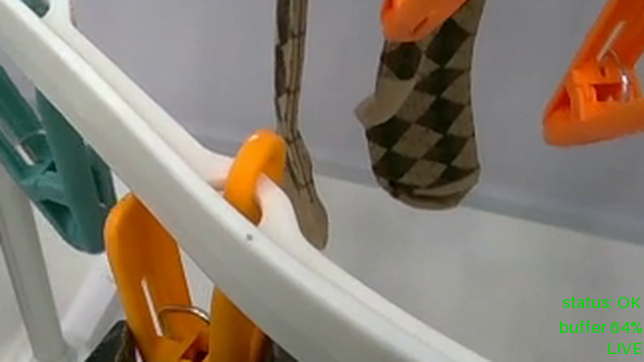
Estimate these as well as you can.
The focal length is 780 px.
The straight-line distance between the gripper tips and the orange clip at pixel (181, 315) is 1.3 cm.
